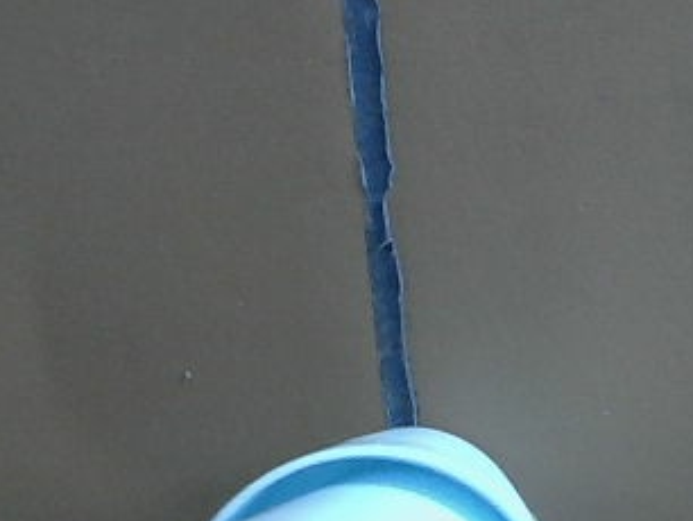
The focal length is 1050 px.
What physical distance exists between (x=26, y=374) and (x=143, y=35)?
0.10m

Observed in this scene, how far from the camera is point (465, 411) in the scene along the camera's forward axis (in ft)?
0.92

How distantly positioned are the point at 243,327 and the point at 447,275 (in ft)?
0.19

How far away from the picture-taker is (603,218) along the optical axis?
268 millimetres

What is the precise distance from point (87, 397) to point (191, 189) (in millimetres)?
67

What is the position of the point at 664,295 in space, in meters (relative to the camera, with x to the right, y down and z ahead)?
(0.082, 0.009, 0.266)

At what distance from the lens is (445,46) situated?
27.3 cm

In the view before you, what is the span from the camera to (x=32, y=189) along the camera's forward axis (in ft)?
0.99

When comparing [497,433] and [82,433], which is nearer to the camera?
[497,433]

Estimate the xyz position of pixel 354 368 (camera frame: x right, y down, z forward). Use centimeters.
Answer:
(0.2, 2.9, 28.5)

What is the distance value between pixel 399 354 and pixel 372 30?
0.285ft

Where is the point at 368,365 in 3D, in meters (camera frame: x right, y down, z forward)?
(0.006, 0.028, 0.284)

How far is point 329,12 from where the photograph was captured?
279 millimetres

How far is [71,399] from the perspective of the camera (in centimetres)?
30.4

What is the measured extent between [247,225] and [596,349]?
0.10 meters

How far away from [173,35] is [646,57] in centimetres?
12.7

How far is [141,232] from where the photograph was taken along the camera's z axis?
11.63 inches

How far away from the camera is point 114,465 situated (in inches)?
11.93

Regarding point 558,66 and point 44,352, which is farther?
point 44,352

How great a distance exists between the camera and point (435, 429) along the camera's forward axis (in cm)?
28.2

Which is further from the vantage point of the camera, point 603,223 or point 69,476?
point 69,476
